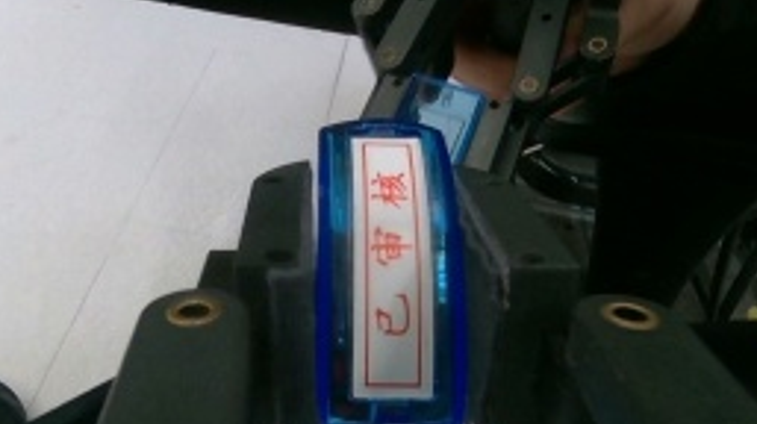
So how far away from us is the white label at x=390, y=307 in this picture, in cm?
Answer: 9.7
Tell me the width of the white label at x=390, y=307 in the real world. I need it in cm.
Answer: 1.2
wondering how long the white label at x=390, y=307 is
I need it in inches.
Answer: 1.7
